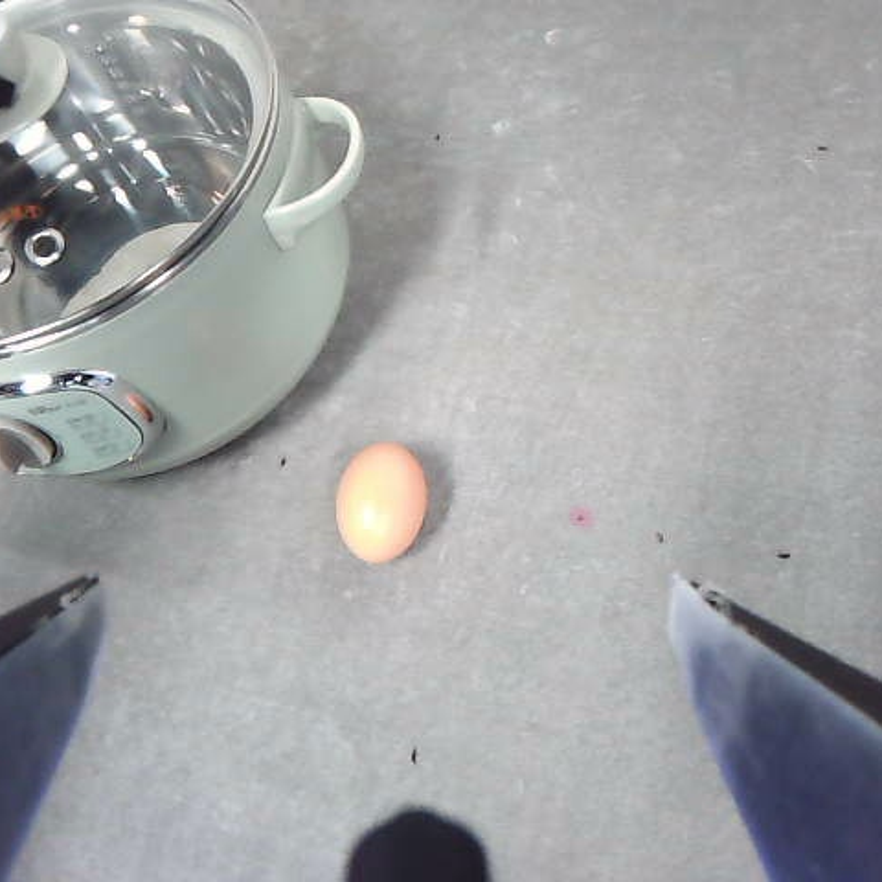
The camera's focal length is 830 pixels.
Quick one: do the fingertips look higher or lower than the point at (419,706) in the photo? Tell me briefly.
In the photo, the fingertips appear higher than the point at (419,706).

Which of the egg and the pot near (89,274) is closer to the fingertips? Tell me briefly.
Looks like the egg.

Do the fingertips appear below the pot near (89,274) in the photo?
Yes.

